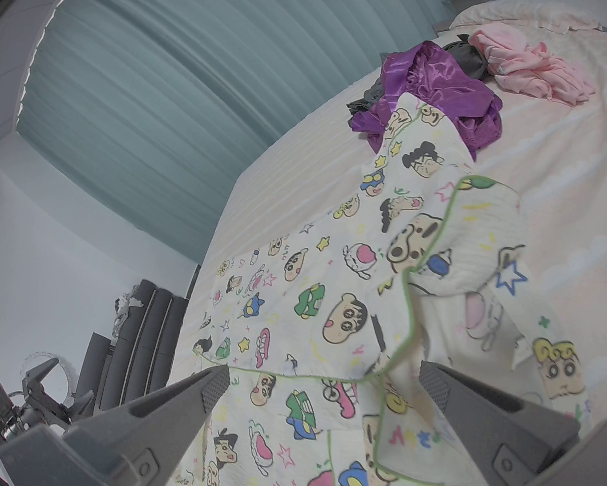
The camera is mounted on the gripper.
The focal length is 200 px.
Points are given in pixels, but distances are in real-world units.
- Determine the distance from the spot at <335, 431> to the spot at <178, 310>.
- Roughly 212.1 centimetres.
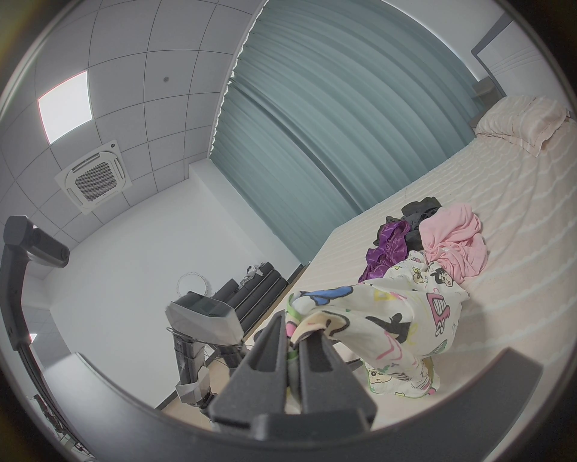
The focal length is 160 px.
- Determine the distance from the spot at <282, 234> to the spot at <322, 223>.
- Roughly 90.7 centimetres.
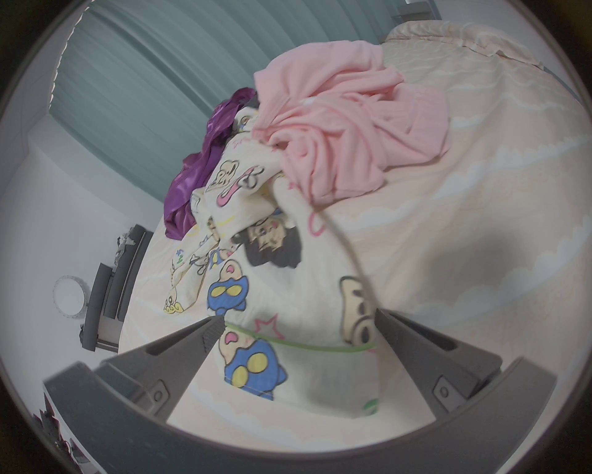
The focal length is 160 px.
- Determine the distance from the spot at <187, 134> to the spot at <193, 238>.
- Roughly 162.2 centimetres.
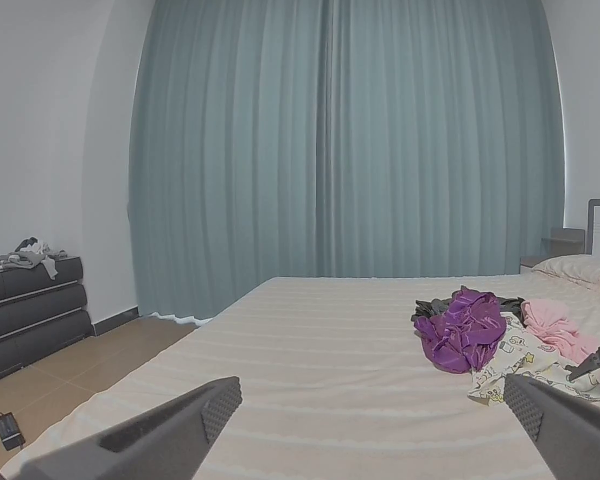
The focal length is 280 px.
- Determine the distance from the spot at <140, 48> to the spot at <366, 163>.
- Roughly 217.2 centimetres.
